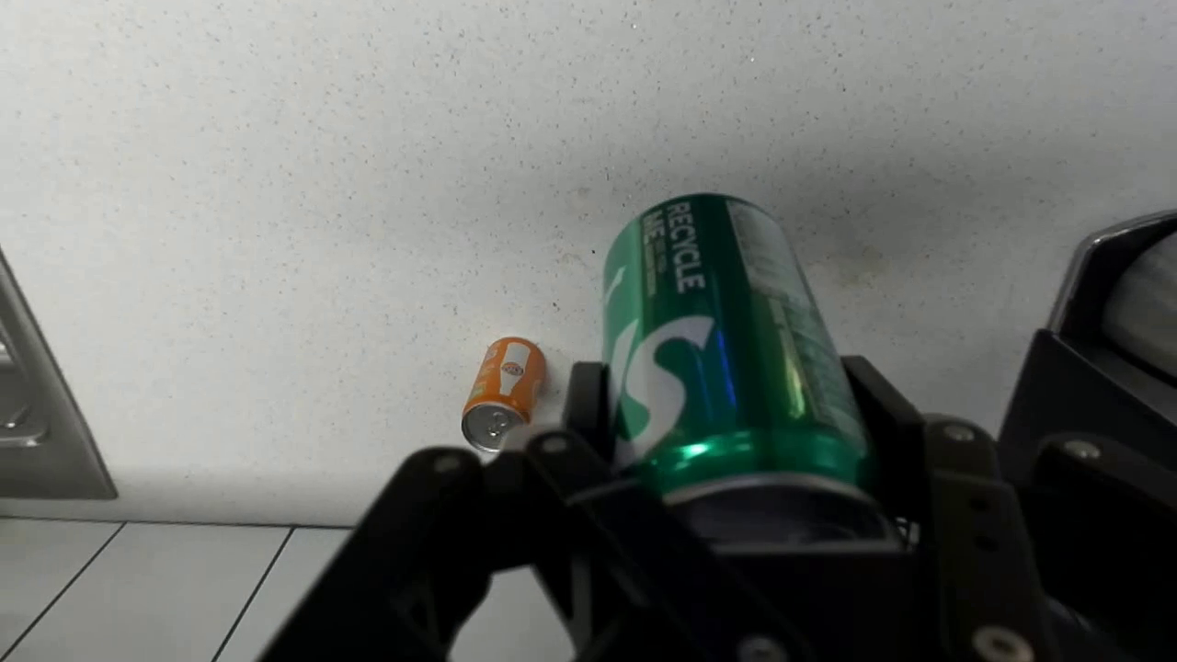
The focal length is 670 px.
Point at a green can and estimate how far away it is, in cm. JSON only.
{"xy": [737, 424], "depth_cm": 11.7}
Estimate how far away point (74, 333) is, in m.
0.653
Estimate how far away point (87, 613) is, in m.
0.676
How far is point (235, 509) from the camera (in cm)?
76.1
